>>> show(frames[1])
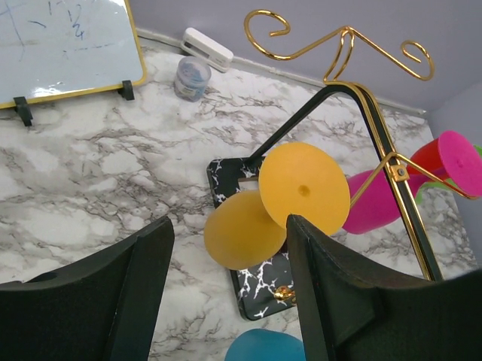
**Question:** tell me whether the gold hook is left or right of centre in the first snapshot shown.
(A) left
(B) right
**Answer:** B

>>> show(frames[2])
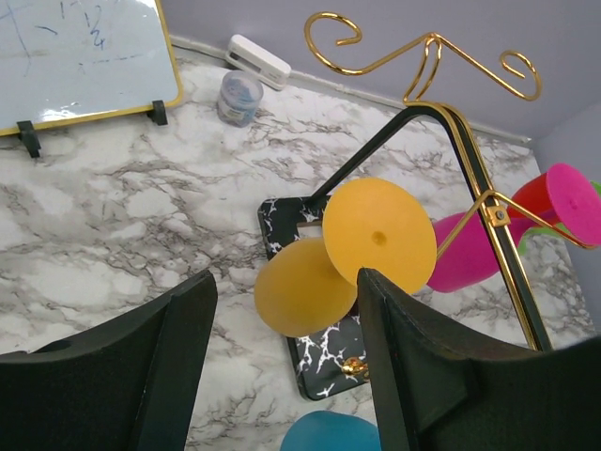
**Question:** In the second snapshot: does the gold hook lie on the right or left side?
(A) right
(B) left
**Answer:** A

